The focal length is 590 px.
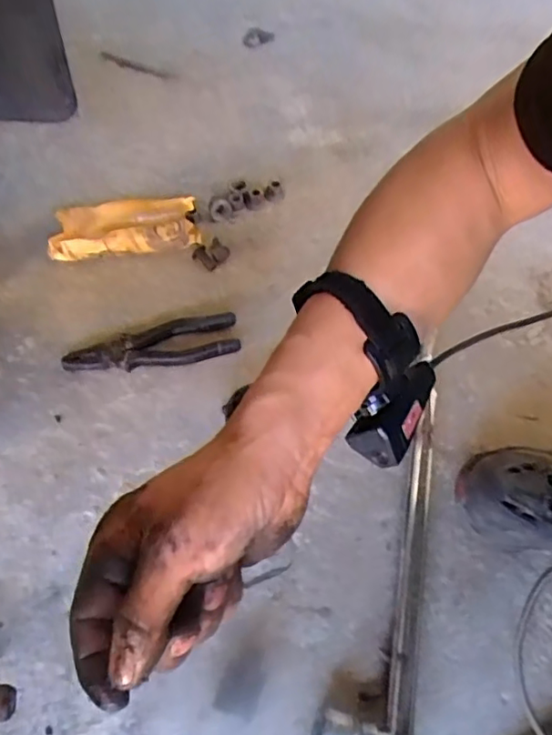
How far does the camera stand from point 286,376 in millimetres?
299

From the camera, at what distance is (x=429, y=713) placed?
0.485 m

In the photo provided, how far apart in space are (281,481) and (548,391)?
0.492 m

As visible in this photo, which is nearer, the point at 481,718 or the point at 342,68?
the point at 481,718

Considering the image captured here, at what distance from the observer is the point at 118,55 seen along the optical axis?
3.245 feet

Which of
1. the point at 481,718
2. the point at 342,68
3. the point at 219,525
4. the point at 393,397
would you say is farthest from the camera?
the point at 342,68

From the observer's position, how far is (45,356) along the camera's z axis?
0.657 metres

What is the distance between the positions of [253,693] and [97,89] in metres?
0.894

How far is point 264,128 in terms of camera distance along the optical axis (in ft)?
2.942

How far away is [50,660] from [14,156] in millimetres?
647

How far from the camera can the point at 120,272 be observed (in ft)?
2.419

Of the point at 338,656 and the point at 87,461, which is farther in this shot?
the point at 87,461

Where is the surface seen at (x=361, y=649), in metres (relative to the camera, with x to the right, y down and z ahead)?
(0.073, 0.241, 0.506)

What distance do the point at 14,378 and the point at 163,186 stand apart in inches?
13.91

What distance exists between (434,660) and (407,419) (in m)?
0.267

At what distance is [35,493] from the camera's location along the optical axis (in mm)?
575

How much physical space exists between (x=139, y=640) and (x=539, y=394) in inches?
21.89

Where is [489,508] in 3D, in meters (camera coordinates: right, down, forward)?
(0.196, 0.129, 0.542)

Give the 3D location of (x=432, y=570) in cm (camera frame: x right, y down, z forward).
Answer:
(14.4, 18.8, 54.6)

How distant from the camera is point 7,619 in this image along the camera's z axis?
0.511m

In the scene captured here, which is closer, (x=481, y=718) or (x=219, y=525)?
(x=219, y=525)

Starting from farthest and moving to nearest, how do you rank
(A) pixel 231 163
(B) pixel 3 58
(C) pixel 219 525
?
(A) pixel 231 163 → (B) pixel 3 58 → (C) pixel 219 525

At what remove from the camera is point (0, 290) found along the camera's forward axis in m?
0.711
